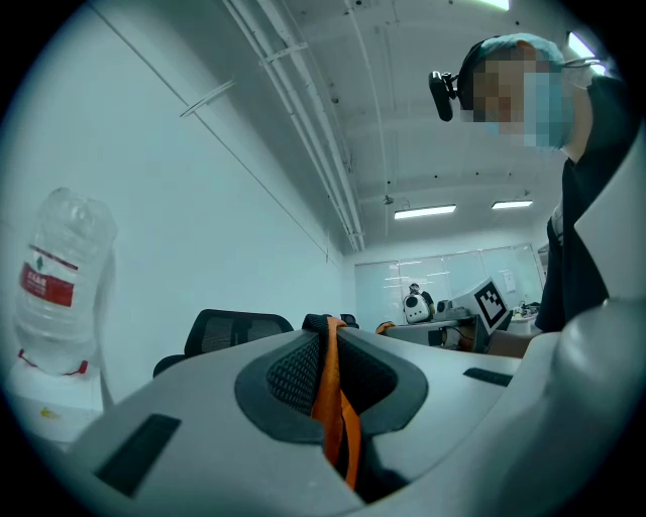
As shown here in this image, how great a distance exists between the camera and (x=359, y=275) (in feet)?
12.141

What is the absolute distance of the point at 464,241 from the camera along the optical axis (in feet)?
10.336

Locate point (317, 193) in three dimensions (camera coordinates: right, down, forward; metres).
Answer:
(-0.111, -1.117, 2.612)

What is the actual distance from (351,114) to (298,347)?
10.129 ft

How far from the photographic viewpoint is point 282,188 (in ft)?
5.109

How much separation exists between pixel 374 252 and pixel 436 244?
162.9cm

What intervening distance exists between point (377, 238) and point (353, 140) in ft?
7.799

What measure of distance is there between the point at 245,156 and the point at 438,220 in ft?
14.620

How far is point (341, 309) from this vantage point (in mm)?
3151

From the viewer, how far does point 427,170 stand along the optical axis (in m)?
2.701

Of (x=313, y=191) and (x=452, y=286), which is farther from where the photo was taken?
(x=452, y=286)

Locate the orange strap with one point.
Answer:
[333,405]

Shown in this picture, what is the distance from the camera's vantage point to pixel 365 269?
371.1cm

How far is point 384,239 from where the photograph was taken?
3799 millimetres

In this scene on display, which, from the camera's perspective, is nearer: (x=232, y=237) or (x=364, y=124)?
(x=232, y=237)

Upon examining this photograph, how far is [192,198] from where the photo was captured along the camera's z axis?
2.114ft

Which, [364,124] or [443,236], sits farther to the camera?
[443,236]

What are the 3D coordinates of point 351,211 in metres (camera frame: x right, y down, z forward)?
(0.479, -0.756, 2.524)
